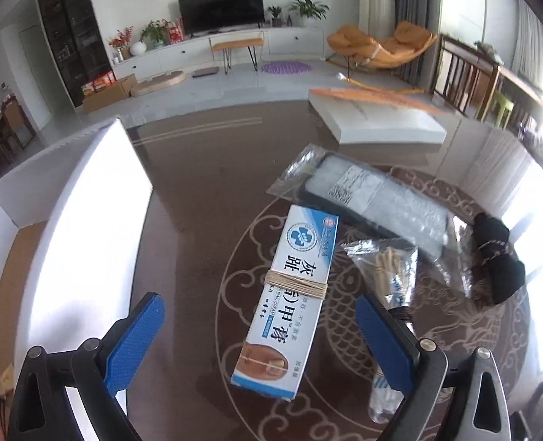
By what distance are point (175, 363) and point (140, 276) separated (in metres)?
0.089

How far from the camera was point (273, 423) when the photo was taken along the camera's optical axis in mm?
117

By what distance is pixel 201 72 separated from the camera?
81.25 inches

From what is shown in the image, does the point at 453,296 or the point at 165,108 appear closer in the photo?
the point at 453,296

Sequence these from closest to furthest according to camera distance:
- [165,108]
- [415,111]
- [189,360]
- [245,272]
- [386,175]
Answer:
1. [189,360]
2. [245,272]
3. [386,175]
4. [415,111]
5. [165,108]

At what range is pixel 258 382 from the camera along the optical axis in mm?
119

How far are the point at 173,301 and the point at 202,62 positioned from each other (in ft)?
8.954

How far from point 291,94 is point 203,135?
150.8 cm

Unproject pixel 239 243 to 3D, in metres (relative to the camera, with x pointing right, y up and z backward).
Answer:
(-0.029, -0.021, -0.208)

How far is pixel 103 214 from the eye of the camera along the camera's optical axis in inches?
5.96

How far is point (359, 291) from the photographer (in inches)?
6.94

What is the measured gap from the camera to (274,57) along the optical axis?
2.129m

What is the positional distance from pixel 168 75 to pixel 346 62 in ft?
6.080

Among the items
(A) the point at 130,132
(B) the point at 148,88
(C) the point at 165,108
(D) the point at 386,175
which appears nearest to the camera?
(D) the point at 386,175

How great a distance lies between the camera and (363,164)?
0.249 m

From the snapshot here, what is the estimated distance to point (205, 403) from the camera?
0.126 meters

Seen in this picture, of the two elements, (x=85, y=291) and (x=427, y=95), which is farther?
(x=427, y=95)

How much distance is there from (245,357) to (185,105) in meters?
1.921

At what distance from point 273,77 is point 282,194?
2.007 metres

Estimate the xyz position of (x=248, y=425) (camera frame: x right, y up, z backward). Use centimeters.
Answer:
(-1.4, -14.4, -11.7)

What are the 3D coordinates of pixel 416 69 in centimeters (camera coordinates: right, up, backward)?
(148.2, 152.4, -165.1)

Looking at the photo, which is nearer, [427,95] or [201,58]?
[427,95]

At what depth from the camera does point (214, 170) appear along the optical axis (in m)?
0.270
